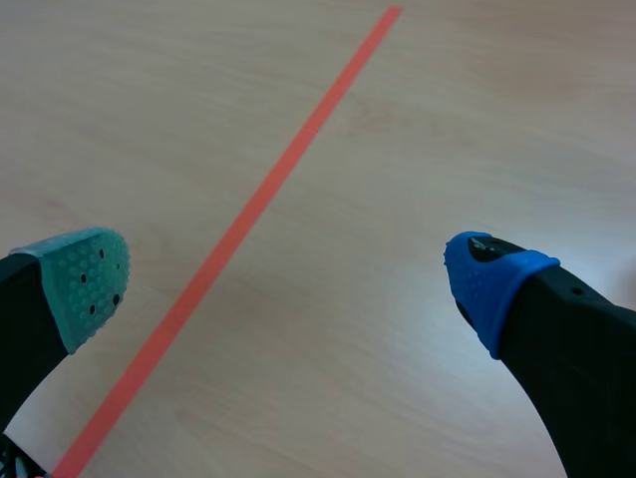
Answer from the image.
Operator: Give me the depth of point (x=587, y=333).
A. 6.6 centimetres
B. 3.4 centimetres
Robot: A
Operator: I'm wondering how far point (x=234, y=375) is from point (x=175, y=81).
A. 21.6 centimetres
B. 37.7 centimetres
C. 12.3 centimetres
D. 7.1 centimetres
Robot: B
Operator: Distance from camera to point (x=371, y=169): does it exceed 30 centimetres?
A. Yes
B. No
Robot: A
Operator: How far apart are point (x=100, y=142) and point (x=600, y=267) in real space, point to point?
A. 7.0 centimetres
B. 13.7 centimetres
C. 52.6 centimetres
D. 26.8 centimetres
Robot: C
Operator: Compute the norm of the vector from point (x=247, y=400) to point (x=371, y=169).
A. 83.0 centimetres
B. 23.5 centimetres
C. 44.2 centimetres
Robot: B
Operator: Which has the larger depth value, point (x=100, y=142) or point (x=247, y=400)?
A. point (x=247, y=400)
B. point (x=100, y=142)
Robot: B
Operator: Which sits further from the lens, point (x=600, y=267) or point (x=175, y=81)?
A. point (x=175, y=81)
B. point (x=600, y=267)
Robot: A
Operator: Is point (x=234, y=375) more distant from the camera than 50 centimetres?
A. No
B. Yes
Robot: A
